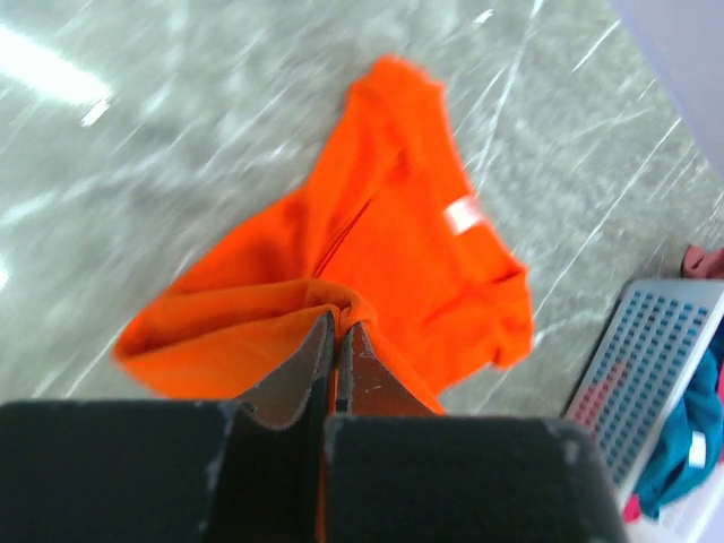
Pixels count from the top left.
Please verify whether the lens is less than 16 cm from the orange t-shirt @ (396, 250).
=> No
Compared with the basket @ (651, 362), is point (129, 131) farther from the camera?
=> No
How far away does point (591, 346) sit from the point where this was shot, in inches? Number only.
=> 19
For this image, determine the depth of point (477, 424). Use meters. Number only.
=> 0.03
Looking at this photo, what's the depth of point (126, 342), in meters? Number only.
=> 0.25
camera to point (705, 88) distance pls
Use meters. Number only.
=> 0.40
